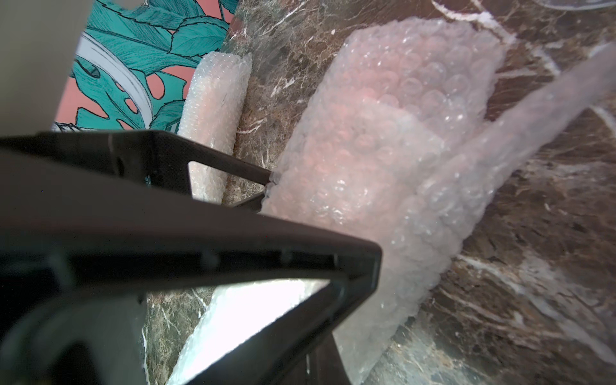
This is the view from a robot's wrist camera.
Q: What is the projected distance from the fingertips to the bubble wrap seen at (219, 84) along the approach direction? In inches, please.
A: 10.4
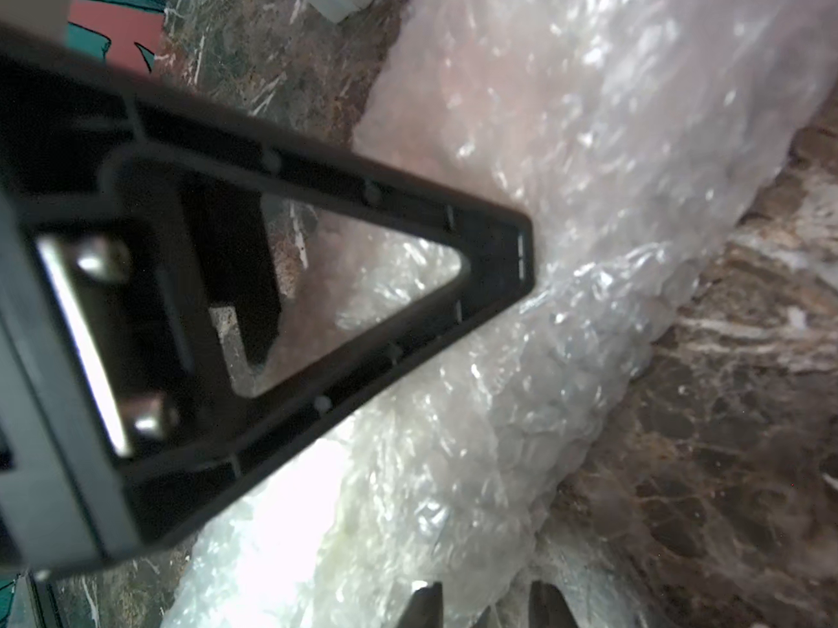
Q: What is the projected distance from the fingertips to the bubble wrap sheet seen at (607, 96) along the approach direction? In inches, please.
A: 1.3
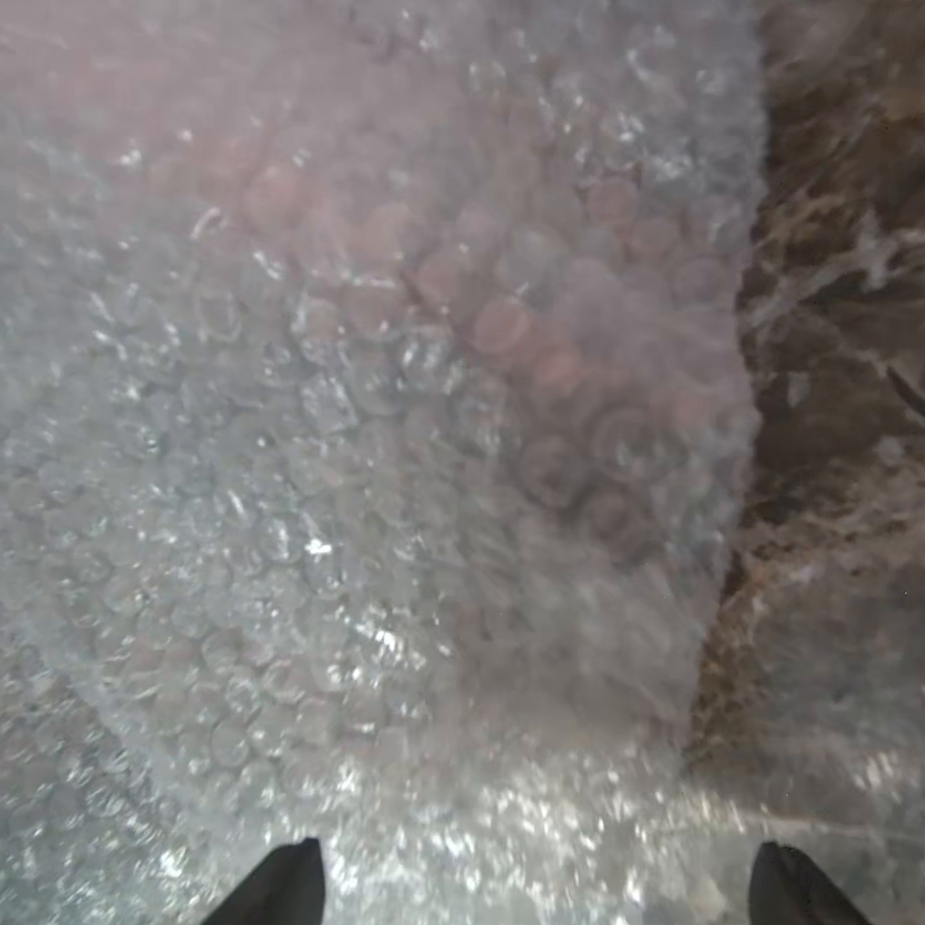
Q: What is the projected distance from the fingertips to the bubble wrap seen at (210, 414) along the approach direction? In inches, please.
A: 3.0
